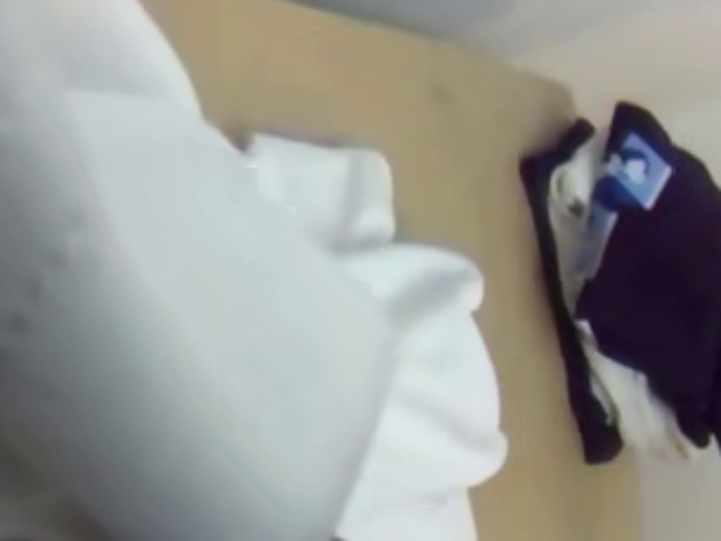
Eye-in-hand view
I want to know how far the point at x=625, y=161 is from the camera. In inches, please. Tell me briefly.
Maybe 24 inches.
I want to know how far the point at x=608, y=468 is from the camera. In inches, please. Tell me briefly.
Maybe 29 inches.
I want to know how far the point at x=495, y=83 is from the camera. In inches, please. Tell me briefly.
Maybe 25 inches.
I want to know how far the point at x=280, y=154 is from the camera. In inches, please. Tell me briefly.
Maybe 14 inches.
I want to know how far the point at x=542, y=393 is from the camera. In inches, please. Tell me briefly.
Maybe 24 inches.
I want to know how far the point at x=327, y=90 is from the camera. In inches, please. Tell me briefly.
Maybe 17 inches.
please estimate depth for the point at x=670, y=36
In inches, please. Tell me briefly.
46 inches, roughly.
